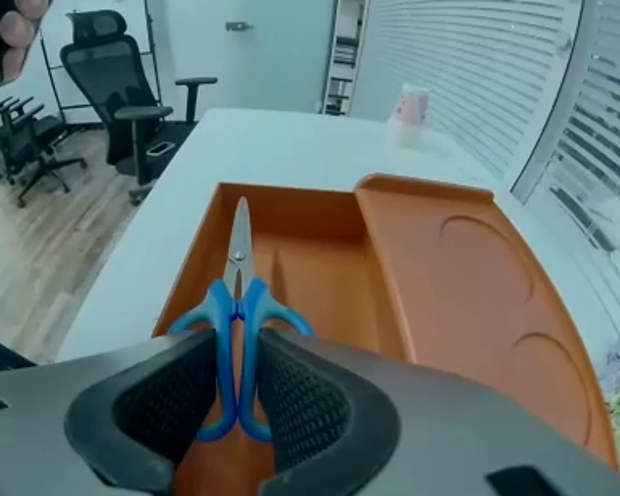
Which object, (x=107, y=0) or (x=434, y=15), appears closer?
(x=434, y=15)

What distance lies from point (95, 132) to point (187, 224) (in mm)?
2955

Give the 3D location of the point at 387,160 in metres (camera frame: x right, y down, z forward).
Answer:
(0.134, -0.142, 0.397)

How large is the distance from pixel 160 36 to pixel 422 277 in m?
2.534

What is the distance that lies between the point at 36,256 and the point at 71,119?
6.540 feet

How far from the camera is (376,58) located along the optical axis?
91.8cm

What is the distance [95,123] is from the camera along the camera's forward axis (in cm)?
180.8

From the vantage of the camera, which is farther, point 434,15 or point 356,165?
point 434,15

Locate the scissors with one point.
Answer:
(237, 306)

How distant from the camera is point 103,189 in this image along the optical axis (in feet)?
4.303

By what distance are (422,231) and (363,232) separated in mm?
67

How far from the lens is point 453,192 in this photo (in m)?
0.200

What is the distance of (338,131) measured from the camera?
453 millimetres

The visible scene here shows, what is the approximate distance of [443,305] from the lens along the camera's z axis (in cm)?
14.1

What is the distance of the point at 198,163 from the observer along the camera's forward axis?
30.4cm

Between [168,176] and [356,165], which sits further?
[356,165]

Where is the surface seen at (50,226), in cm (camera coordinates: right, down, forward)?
(-161.6, -7.5, 99.5)

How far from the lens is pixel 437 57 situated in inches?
22.37
